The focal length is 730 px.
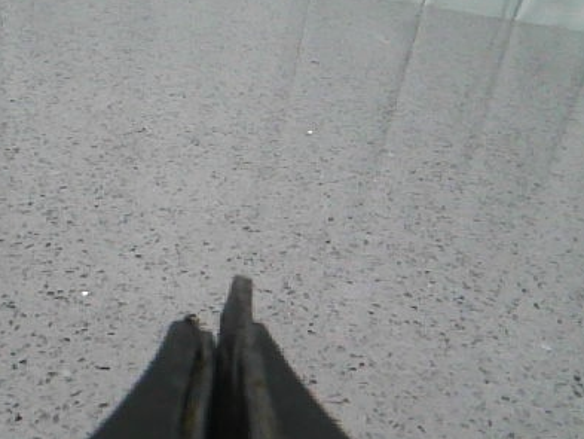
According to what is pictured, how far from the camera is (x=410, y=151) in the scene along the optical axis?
0.402 meters

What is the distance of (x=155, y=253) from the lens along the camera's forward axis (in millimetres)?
265

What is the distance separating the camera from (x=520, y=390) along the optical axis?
0.785 ft

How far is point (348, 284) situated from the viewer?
0.273 metres

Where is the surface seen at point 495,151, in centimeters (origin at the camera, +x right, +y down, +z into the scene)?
(11.4, -3.9, 42.5)

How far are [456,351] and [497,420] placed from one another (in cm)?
3.0

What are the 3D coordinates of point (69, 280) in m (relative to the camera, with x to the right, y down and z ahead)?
(-0.075, 0.021, 0.241)

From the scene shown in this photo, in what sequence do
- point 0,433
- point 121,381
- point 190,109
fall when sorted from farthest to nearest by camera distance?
point 190,109 → point 121,381 → point 0,433

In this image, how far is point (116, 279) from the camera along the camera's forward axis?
24.7cm

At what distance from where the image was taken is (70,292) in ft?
0.774

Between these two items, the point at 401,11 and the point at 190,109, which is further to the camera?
the point at 401,11

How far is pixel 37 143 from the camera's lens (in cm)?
32.6

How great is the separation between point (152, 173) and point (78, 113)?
0.071 m

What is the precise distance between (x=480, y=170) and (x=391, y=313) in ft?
0.524

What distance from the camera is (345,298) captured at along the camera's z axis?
0.265 meters

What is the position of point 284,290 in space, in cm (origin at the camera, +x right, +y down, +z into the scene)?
(-0.3, 2.5, 26.1)

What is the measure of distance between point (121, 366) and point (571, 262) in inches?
7.94

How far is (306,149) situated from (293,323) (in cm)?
15.0

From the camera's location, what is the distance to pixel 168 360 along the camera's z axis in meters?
0.099

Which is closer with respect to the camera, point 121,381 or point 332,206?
point 121,381

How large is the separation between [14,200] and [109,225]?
4.0 cm

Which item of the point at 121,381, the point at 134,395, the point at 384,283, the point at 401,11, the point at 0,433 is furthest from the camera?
the point at 401,11

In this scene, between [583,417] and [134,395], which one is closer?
[134,395]
